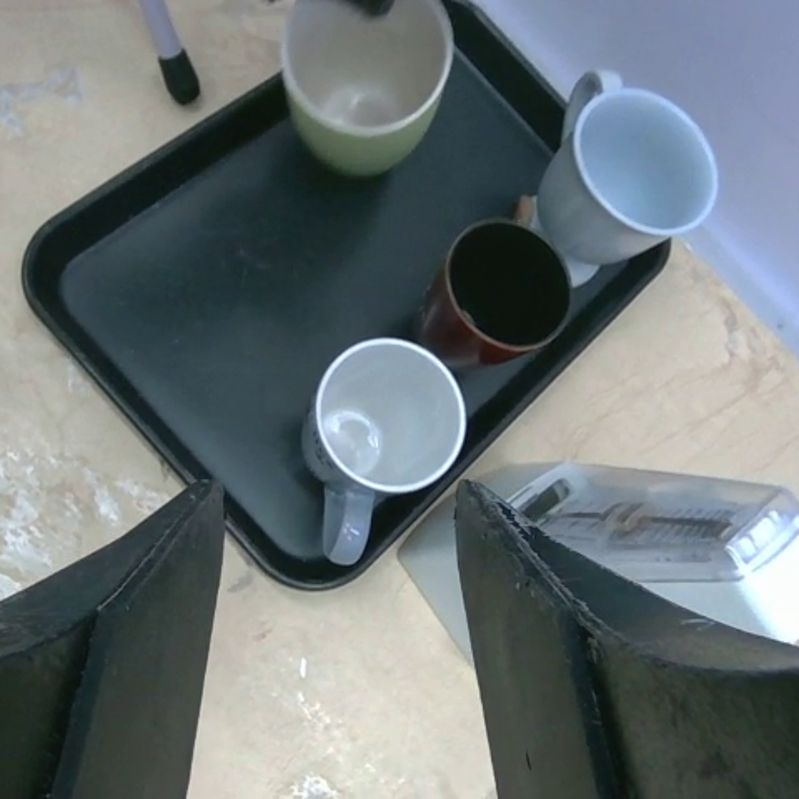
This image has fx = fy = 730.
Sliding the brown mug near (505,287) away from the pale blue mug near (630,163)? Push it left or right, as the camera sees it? Left.
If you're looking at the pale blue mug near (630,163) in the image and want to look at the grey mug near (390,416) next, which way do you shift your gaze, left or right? Left.
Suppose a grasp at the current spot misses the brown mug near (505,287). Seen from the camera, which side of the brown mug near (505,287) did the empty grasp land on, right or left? Left.
